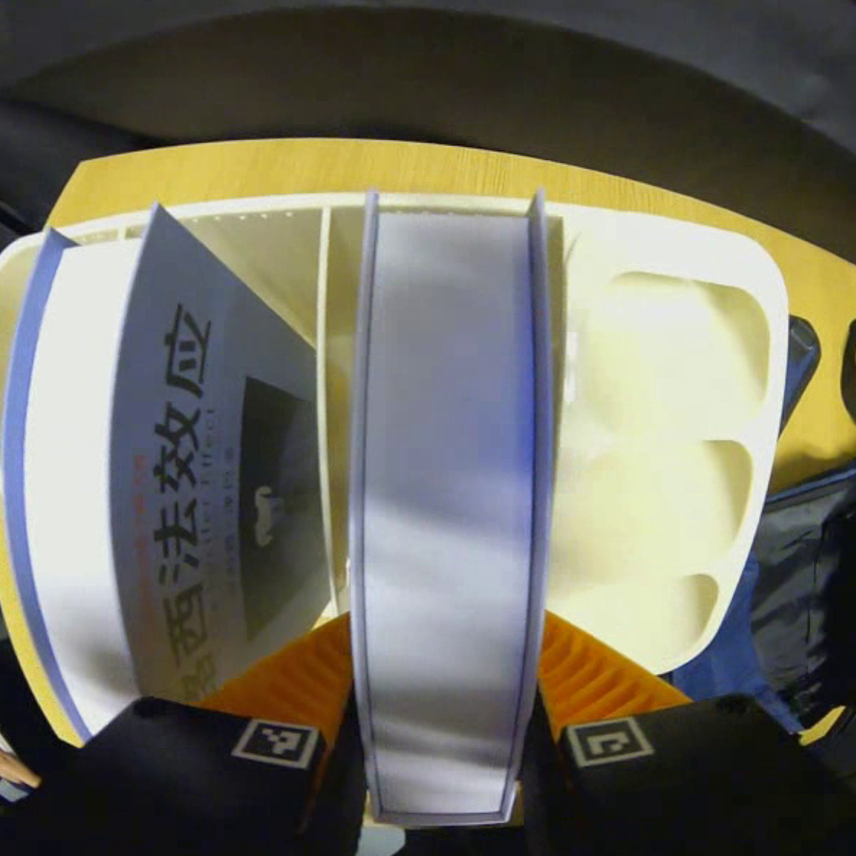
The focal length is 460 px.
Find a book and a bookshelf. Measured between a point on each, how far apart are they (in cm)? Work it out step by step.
Book: pixel (445, 500), depth ≈ 9.2 cm
Bookshelf: pixel (673, 471), depth ≈ 14.8 cm
Difference across the image ≈ 8.0 cm
Depth difference = 14.8 - 9.2 = 5.6 cm
Distance = √(difference across the image² + depth difference²) = √(8.0² + 5.6²) = 9.8 cm
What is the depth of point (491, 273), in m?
0.096
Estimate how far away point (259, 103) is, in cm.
26.0
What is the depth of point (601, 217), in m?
0.121
